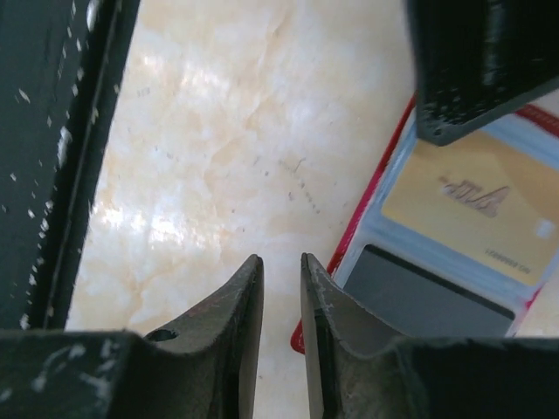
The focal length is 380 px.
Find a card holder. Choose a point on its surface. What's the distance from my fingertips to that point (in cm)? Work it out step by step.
Where the fingertips would meet: pixel (281, 264), depth ≈ 14.9 cm
Card holder: pixel (475, 207), depth ≈ 17.7 cm
Forward = object depth - fingertip depth = 17.7 - 14.9 = 2.8 cm
Right of the fingertips ≈ 9.0 cm
Down from the fingertips ≈ -2.3 cm
Distance = √(forward² + right² + down²) = √(2.8² + 9.0² + (-2.3)²) = 9.7 cm
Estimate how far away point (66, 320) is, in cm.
19.8
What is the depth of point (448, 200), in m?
0.177
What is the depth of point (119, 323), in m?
0.197
